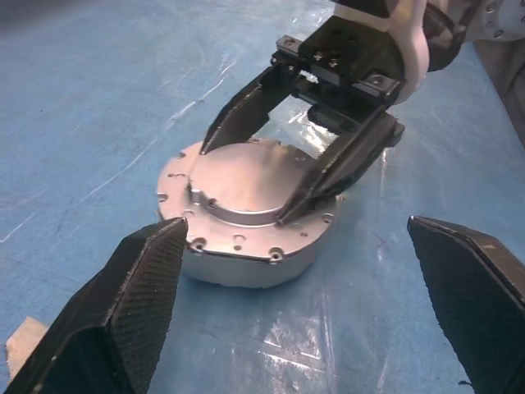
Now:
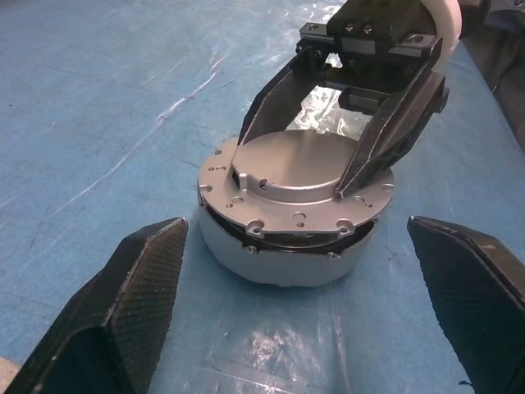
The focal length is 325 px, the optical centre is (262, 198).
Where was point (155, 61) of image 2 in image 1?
[169, 68]
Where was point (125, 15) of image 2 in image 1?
[142, 26]
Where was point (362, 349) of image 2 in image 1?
[347, 323]
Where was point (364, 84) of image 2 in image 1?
moved
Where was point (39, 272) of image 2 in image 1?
[65, 252]
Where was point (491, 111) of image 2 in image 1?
[494, 108]
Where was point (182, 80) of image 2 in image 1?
[193, 85]
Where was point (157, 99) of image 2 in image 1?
[170, 103]
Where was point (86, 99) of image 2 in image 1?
[106, 104]
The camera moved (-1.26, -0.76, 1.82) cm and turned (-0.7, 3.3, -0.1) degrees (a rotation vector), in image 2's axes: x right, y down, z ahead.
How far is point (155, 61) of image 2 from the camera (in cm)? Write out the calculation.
Match in image 1: (169, 68)
Lens distortion: small
Without the rotation = (169, 68) rotated by (0.7, -3.3, 0.1) degrees = (148, 61)
Parallax in x = 148 - 155 = -7 px, too small to triangulate
Estimated depth ≈ 30.5 cm
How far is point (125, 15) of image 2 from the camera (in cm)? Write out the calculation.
Match in image 1: (142, 26)
Lens distortion: small
Without the rotation = (142, 26) rotated by (0.7, -3.3, 0.1) degrees = (120, 17)
Parallax in x = 120 - 125 = -5 px, too small to triangulate
Estimated depth ≈ 37.2 cm
